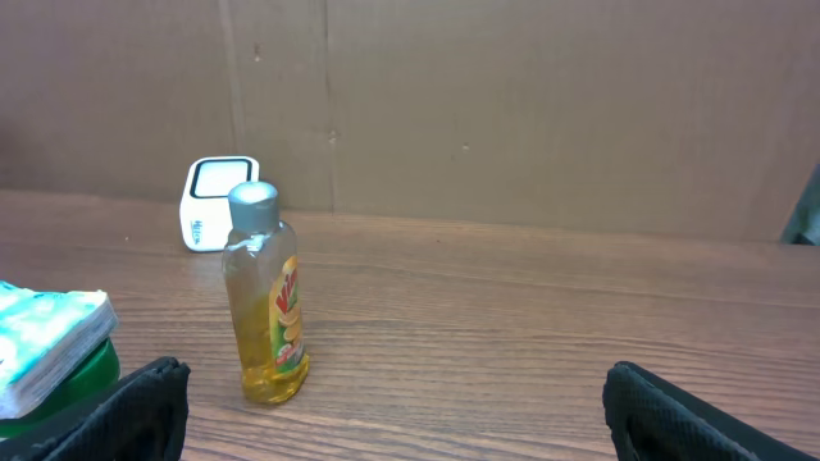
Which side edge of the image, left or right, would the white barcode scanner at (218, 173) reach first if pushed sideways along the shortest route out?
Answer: left
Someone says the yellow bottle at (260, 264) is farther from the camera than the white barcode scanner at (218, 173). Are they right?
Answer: no
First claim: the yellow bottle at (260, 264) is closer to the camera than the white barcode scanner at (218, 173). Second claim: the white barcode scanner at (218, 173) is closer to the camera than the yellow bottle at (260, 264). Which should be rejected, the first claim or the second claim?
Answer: the second claim
